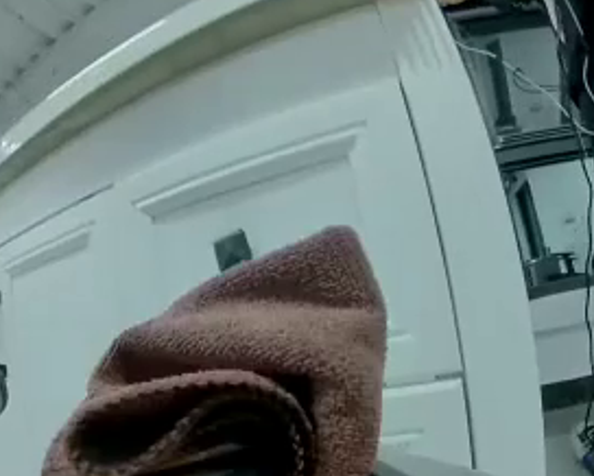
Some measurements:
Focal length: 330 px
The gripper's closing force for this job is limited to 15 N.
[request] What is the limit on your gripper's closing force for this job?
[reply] The closing force is limited to 15 N.
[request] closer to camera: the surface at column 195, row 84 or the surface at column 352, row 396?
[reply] The surface at column 352, row 396
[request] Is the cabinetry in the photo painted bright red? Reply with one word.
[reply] No
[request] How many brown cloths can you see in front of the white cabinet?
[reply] There is one brown cloth.
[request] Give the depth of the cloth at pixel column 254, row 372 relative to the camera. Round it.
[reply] About 7 centimetres
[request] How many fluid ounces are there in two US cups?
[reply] There are 16 US fluid ounces in two US cups.
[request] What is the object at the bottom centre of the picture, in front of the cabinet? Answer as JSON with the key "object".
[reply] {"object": "brown cloth"}
